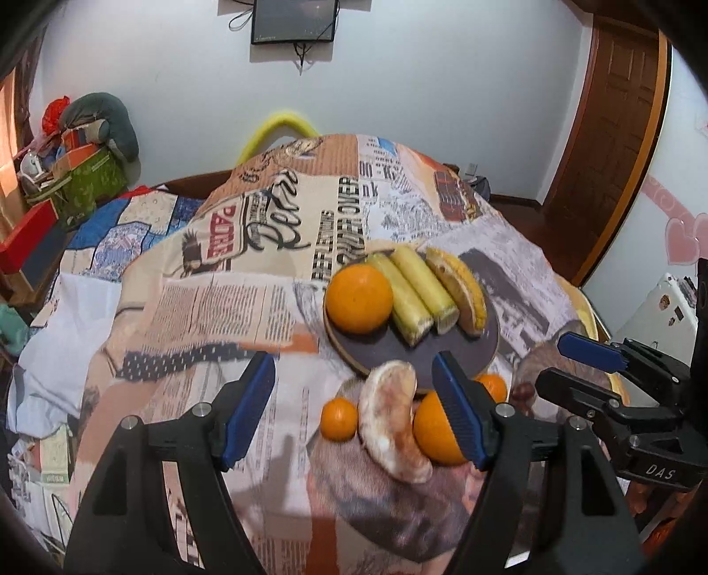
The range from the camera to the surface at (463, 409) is 77 mm.
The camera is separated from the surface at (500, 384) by 207 mm.
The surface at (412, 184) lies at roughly 573 mm from the camera.
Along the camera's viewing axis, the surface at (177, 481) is 139 mm out.
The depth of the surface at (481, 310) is 253 mm.
